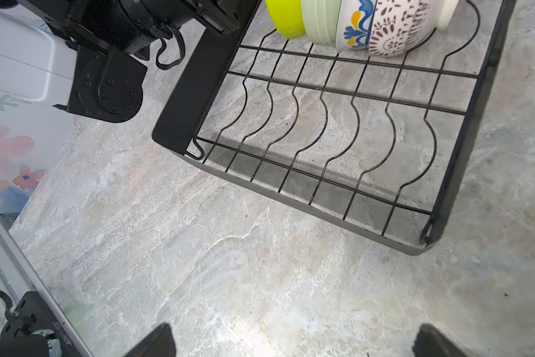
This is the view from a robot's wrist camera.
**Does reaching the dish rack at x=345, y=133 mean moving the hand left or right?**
Right.

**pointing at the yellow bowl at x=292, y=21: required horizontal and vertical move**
0.3 inches left / 4.5 inches up.

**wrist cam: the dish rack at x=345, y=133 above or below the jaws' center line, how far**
0.7 inches up.

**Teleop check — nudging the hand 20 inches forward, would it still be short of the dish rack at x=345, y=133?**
No.

